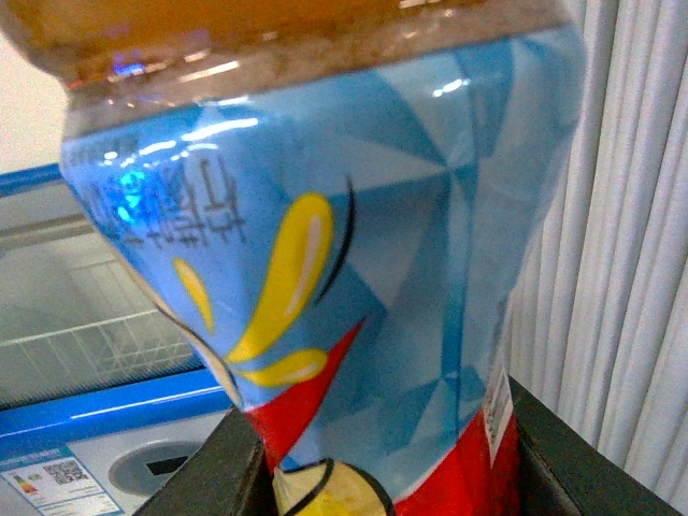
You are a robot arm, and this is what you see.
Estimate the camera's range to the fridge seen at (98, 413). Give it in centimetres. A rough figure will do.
35 cm
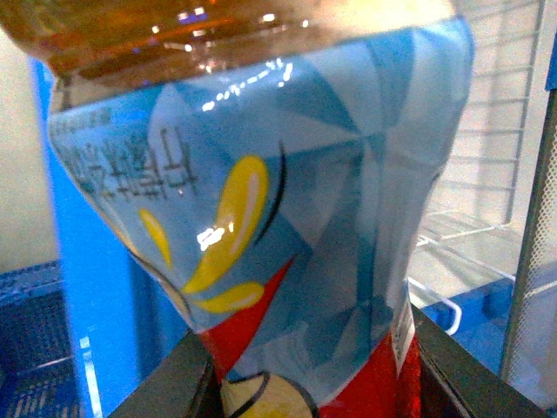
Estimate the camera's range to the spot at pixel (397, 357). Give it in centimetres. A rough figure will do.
7 cm
